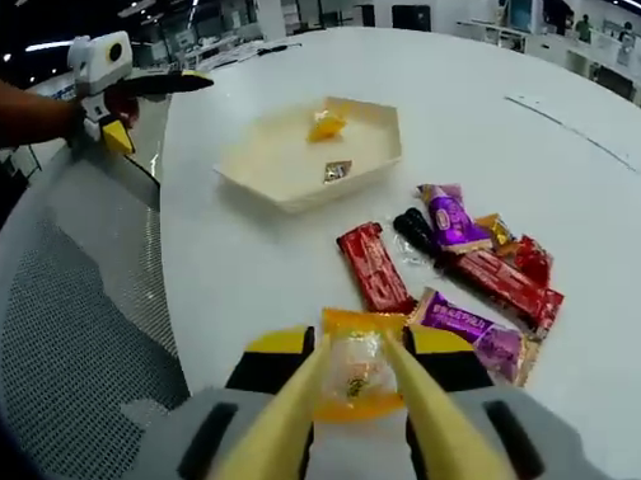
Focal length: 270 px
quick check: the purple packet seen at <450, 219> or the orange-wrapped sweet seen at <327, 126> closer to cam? the purple packet
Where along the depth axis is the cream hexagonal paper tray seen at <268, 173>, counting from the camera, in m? approximately 0.287 m
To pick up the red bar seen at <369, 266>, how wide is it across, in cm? approximately 2.7 cm
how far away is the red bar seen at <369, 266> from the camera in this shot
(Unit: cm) approximately 18.1 cm
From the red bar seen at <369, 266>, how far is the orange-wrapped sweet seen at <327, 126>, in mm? approximately 201 mm
